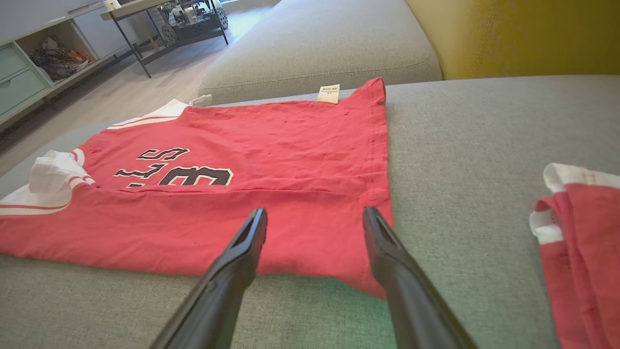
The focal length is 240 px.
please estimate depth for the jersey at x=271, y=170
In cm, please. Maybe 21.4 cm.
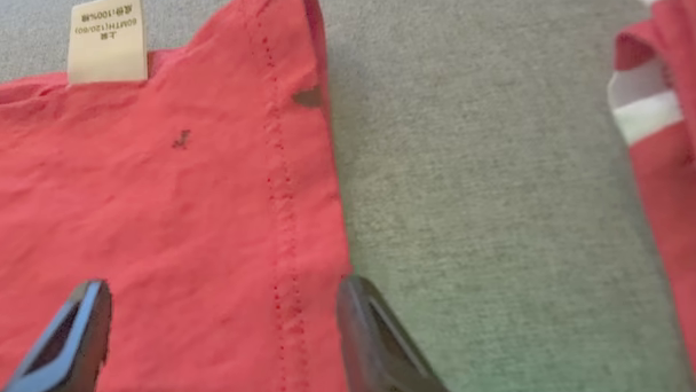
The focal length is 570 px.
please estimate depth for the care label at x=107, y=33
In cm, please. Maybe 18.2 cm.
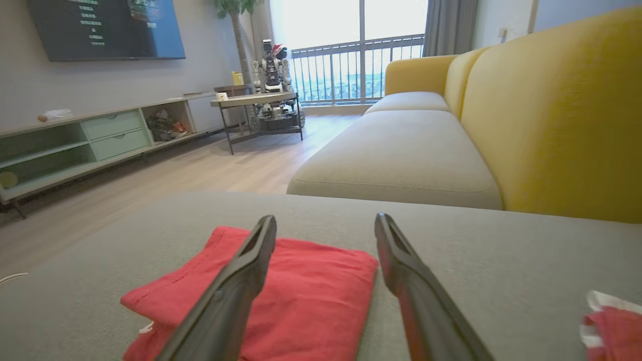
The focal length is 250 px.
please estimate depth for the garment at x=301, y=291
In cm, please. Maybe 21.7 cm.
